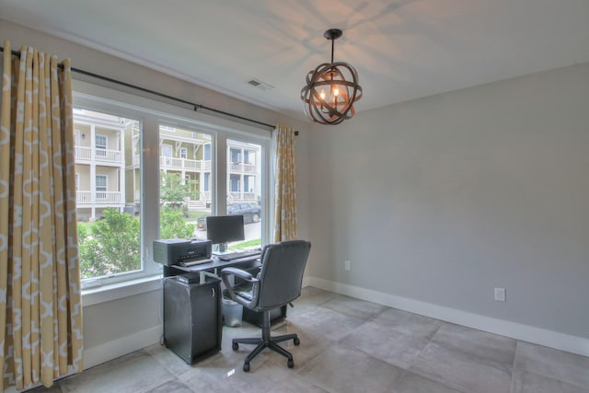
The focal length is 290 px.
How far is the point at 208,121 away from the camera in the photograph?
305cm

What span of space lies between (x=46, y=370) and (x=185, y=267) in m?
1.03

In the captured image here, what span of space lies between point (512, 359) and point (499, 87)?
98.3 inches

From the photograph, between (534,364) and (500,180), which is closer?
(534,364)

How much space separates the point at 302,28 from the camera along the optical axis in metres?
2.00

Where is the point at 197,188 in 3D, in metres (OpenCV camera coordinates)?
(-1.05, -0.09, 3.09)

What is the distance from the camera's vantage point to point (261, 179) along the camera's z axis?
12.7 feet

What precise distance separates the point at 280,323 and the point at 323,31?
9.04 feet

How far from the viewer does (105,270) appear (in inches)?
95.8

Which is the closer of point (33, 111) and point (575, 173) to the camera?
point (33, 111)

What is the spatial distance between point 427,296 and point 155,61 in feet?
12.1

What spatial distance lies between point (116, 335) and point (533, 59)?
4.19 meters

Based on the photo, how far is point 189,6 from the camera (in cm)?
179

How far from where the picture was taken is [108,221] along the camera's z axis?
2.45 metres

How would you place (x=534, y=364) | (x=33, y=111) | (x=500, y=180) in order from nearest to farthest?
(x=33, y=111), (x=534, y=364), (x=500, y=180)

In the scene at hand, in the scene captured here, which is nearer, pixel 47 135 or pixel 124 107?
pixel 47 135

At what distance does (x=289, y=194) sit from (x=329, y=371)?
214 cm

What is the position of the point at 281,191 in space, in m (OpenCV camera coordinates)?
(-0.17, -0.06, 3.72)

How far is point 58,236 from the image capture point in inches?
77.3

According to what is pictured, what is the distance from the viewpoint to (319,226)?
14.0 feet

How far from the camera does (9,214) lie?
6.01ft

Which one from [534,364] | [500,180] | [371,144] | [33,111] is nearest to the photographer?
[33,111]

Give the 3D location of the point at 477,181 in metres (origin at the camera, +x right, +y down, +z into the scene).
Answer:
(1.91, -0.15, 2.99)
